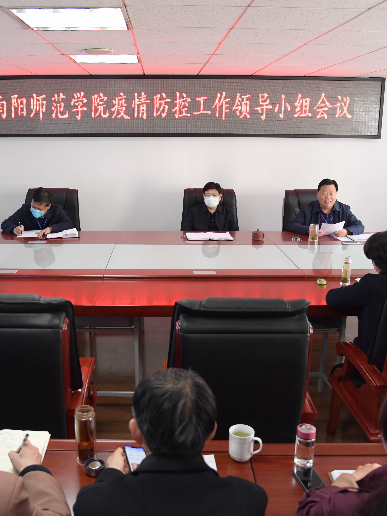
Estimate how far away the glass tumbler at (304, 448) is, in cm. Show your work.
Edges: (306, 423), (302, 468)
Physical size ≈ 14.6 cm
Apparent size = √((306 − 302)² + (468 − 423)²) = 45 px
Focal length ≈ 520 px
Distance from the camera = focal length × physical size ÷ apparent size = 520 × 14.6 ÷ 45 = 168.7 cm
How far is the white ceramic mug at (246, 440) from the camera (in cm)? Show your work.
Edges: (244, 424), (244, 461)
Physical size ≈ 12.3 cm
Apparent size = 461 − 424 = 37 px
Distance from the camera = focal length × physical size ÷ apparent size = 520 × 12.3 ÷ 37 = 172.9 cm
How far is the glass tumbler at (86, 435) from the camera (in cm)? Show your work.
Edges: (81, 405), (83, 464)
Physical size ≈ 17.7 cm
Apparent size = √((83 − 81)² + (464 − 405)²) = 59 px
Distance from the camera = focal length × physical size ÷ apparent size = 520 × 17.7 ÷ 59 = 156.0 cm
